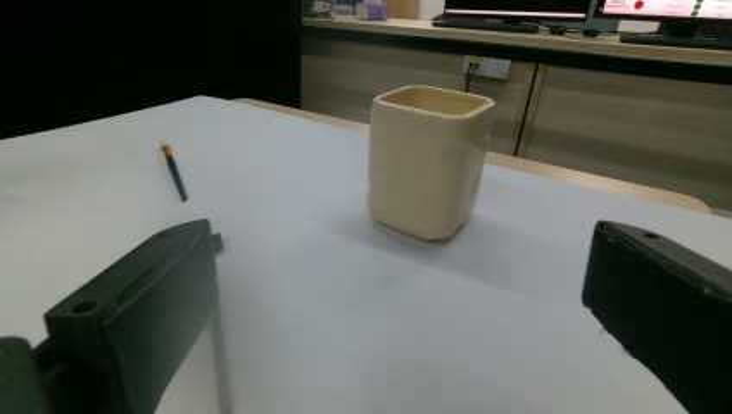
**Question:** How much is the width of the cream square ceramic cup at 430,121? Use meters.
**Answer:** About 0.091 m, judging by the image.

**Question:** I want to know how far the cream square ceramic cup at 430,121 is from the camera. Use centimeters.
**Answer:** Somewhere near 26.3 cm.

